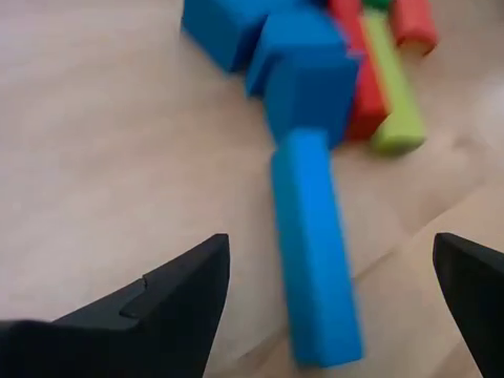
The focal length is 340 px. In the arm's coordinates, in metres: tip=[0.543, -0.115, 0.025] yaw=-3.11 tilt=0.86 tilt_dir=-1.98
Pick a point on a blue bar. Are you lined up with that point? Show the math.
Blue bar: at (315, 252)
Where the gripper would land if it went straight down: (327, 252)
Error right in the image ~ -0.004 m
Error up in the image ~ -0.001 m
Image right, in the arm's axes = (cos(yaw), sin(yaw)) = (cos(-3.11), sin(-3.11)) = (-1.000, -0.032)
Image up, in the arm's axes = (-sin(yaw), cos(yaw)) = (0.032, -1.000)
Move = error right * image right + error up * image up = -0.004 * (-1.000, -0.032) + (-0.001) * (0.032, -1.000) = (0.004, 0.001) m
Goal = tip + move = (0.543, -0.115) + (0.004, 0.001) = (0.547, -0.114) m
Distance to move = sqrt(0.004**2 + 0.001**2) = 0.004 m
Lined up (within 0.02 m)? 0.004 < 0.02, so yes
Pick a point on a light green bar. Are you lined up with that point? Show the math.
Light green bar: at (394, 88)
Where the gripper would land if it went straight down: (327, 252)
Error right in the image ~ 0.041 m
Error up in the image ~ 0.084 m
Image right, in the arm's axes = (cos(yaw), sin(yaw)) = (cos(-3.11), sin(-3.11)) = (-1.000, -0.032)
Image up, in the arm's axes = (-sin(yaw), cos(yaw)) = (0.032, -1.000)
Move = error right * image right + error up * image up = 0.041 * (-1.000, -0.032) + 0.084 * (0.032, -1.000) = (-0.038, -0.085) m
Goal = tip + move = (0.543, -0.115) + (-0.038, -0.085) = (0.505, -0.200) m
Distance to move = sqrt((-0.038)**2 + (-0.085)**2) = 0.093 m
Lined up (within 0.02 m)? 0.093 >= 0.02, so no
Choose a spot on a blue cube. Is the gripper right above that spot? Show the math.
Blue cube: at (305, 74)
Where the gripper would land if it went straight down: (327, 252)
Error right in the image ~ -0.013 m
Error up in the image ~ 0.060 m
Image right, in the arm's axes = (cos(yaw), sin(yaw)) = (cos(-3.11), sin(-3.11)) = (-1.000, -0.032)
Image up, in the arm's axes = (-sin(yaw), cos(yaw)) = (0.032, -1.000)
Move = error right * image right + error up * image up = -0.013 * (-1.000, -0.032) + 0.060 * (0.032, -1.000) = (0.015, -0.060) m
Goal = tip + move = (0.543, -0.115) + (0.015, -0.060) = (0.558, -0.175) m
Distance to move = sqrt(0.015**2 + (-0.060)**2) = 0.062 m
Lined up (within 0.02 m)? 0.062 >= 0.02, so no
